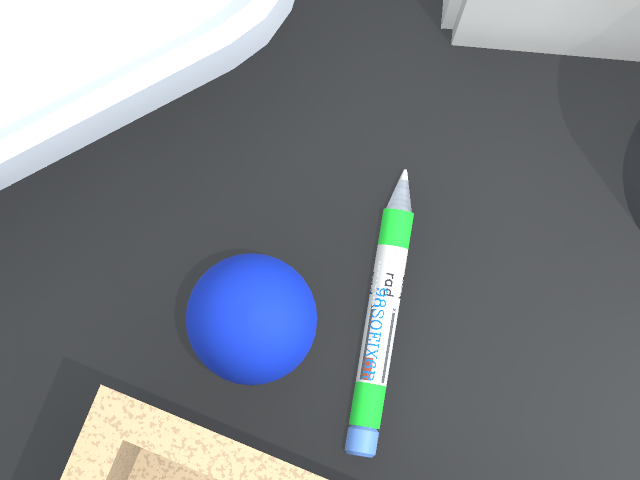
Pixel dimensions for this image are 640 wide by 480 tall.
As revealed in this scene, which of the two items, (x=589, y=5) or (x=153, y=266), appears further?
(x=153, y=266)

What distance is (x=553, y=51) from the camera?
0.647 meters

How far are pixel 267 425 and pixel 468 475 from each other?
6.1 centimetres

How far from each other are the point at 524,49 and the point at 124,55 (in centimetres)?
11.9

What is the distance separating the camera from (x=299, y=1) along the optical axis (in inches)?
25.67

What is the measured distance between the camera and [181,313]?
2.105ft

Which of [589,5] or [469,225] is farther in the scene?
[469,225]

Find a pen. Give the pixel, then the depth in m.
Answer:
(380, 323), 0.633 m

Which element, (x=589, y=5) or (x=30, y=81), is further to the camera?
(x=30, y=81)

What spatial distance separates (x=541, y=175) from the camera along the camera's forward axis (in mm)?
647

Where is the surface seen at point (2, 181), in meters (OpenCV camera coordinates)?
(-0.093, -0.017, 0.634)

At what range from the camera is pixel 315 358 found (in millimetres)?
640

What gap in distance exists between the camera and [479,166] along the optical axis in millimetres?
647

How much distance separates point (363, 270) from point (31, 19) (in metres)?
0.124

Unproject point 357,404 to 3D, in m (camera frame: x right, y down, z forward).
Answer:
(0.011, 0.048, 0.631)

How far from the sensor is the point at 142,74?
611 millimetres

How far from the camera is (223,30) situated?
2.011 ft

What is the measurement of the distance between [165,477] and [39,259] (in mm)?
75
